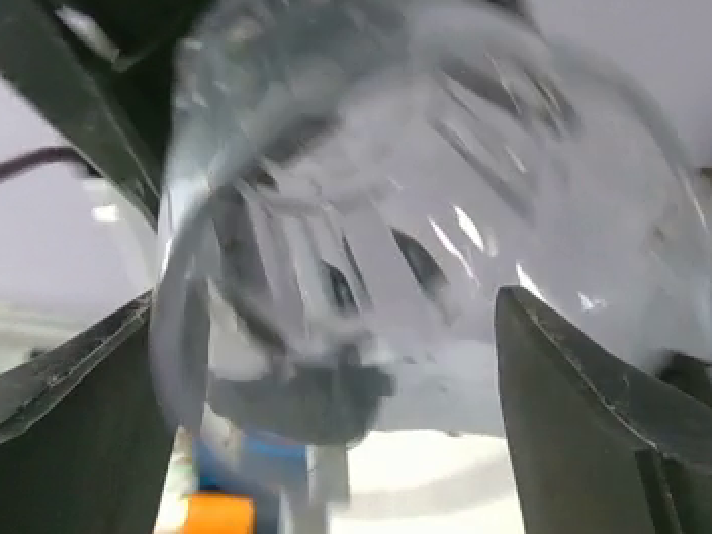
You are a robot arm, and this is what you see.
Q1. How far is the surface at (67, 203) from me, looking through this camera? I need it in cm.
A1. Around 81.6 centimetres

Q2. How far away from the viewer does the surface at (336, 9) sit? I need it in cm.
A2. Around 15.4 centimetres

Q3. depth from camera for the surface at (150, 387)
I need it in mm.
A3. Around 124 millimetres

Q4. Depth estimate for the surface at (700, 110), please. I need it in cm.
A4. Around 74.4 centimetres

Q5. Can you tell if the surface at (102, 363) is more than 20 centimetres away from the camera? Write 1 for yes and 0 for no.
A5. 0

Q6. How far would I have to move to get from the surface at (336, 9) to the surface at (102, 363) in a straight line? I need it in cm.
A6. Around 8.6 centimetres

